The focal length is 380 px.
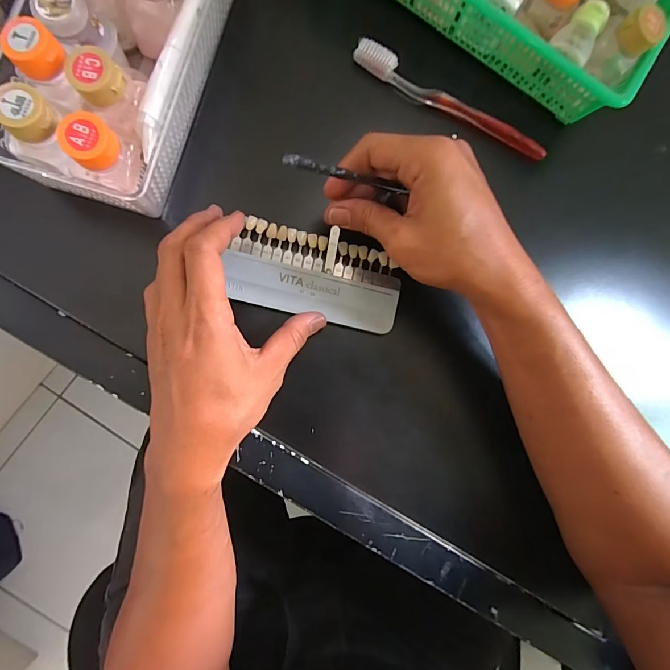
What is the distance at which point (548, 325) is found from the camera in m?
0.23

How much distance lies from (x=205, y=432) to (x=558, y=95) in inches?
15.72

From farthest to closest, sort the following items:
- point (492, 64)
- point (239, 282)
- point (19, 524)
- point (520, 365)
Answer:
point (19, 524) → point (492, 64) → point (239, 282) → point (520, 365)

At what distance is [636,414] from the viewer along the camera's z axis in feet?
0.83

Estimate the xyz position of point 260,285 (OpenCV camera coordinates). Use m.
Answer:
(-0.059, -0.039, 0.300)

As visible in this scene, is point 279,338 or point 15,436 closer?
point 279,338

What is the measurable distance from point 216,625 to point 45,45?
0.43 meters

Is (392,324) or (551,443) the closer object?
(551,443)

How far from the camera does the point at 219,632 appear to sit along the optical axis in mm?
315

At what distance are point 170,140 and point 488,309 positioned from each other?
0.25 m

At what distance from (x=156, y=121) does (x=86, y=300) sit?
0.674 feet

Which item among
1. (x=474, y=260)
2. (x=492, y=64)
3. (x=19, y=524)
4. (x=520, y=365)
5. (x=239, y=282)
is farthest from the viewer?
(x=19, y=524)

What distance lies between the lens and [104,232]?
0.37 meters

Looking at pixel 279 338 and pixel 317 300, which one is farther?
pixel 317 300

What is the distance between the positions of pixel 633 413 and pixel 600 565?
0.11 meters

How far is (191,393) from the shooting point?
232 millimetres

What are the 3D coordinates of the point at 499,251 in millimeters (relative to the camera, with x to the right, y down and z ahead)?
(102, -52, 234)

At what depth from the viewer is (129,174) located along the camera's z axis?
0.25 meters

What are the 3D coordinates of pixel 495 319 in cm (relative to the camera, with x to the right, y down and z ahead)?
(10.8, -1.1, 25.4)

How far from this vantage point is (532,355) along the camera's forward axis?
0.25 meters

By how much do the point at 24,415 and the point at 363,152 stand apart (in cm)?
104.8

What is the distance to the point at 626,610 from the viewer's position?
242 millimetres

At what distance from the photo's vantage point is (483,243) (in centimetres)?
22.9
